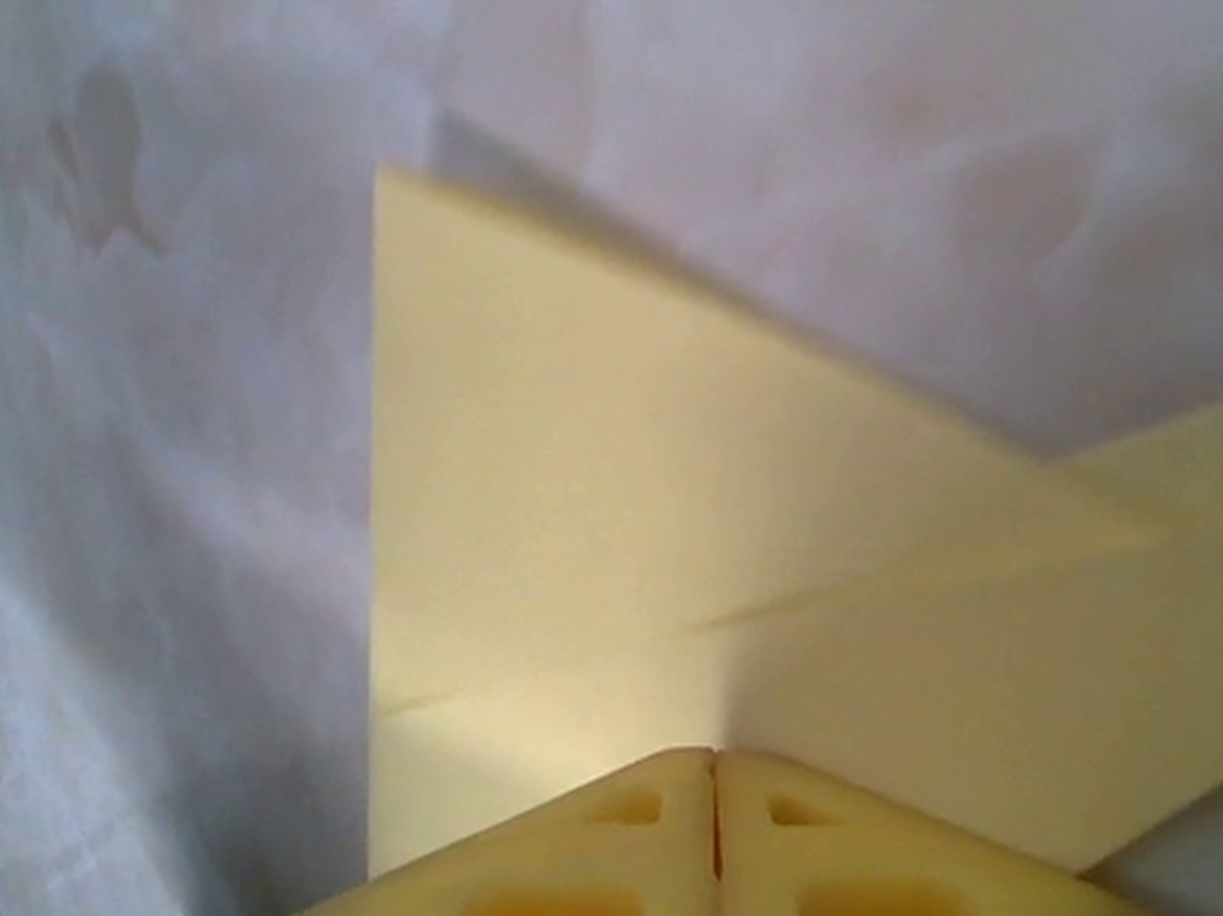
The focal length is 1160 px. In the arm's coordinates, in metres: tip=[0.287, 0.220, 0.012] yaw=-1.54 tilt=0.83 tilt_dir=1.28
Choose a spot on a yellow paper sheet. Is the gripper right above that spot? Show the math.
Yellow paper sheet: at (618, 460)
Going straight down, the gripper lands at: (733, 801)
Error right in the image ~ -0.012 m
Error up in the image ~ 0.026 m
Image right, in the arm's axes = (cos(yaw), sin(yaw)) = (cos(-1.54), sin(-1.54)) = (0.031, -1.000)
Image up, in the arm's axes = (-sin(yaw), cos(yaw)) = (1.000, 0.031)
Move = error right * image right + error up * image up = -0.012 * (0.031, -1.000) + 0.026 * (1.000, 0.031) = (0.026, 0.013) m
Goal = tip + move = (0.287, 0.220) + (0.026, 0.013) = (0.313, 0.233) m
Length of the move = sqrt(0.026**2 + 0.013**2) = 0.029 m
Lined up (within 0.02 m)? 0.029 >= 0.02, so no
